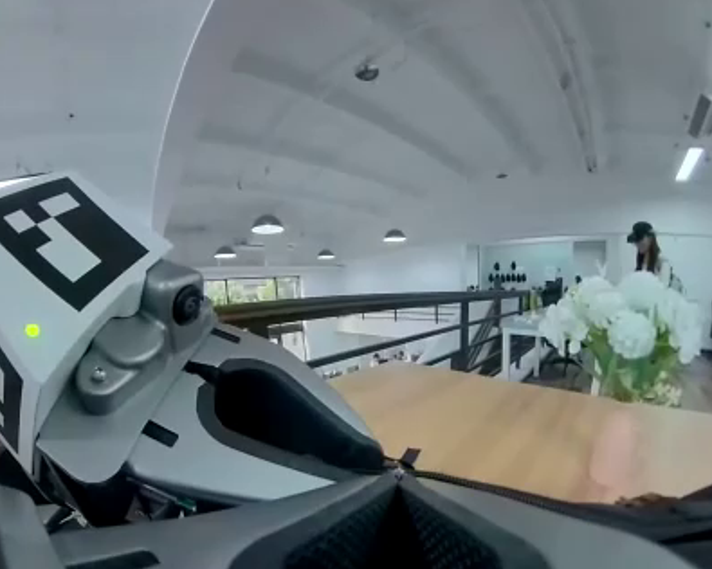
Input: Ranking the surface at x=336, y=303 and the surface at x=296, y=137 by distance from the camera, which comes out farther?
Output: When the surface at x=336, y=303 and the surface at x=296, y=137 are compared by camera distance, the farther is the surface at x=296, y=137.
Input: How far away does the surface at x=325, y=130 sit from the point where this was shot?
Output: The estimated depth of the surface at x=325, y=130 from the camera is 3.97 m.
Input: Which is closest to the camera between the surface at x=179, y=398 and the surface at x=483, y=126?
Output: Between the surface at x=483, y=126 and the surface at x=179, y=398, the nearer to the camera turns out to be the surface at x=179, y=398.
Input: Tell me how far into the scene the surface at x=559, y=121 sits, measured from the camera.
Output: In camera coordinates, the surface at x=559, y=121 has a depth of 3.12 m.
